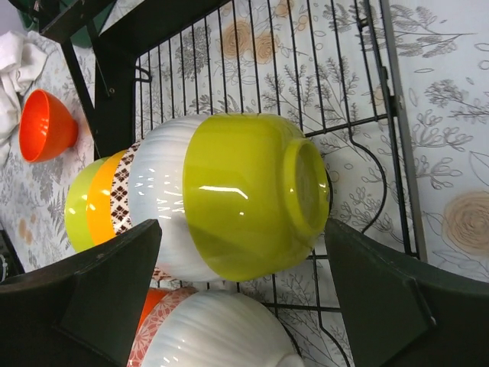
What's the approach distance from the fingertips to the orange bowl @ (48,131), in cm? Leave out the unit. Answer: 24.8
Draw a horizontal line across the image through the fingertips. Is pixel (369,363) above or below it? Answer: below
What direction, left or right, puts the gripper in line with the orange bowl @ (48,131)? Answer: left
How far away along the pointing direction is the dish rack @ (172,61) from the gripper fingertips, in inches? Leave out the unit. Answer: 10.3
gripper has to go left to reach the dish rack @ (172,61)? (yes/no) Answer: yes
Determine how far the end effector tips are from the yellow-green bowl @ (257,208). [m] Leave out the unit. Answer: 0.011
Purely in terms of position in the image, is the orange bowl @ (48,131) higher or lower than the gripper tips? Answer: higher
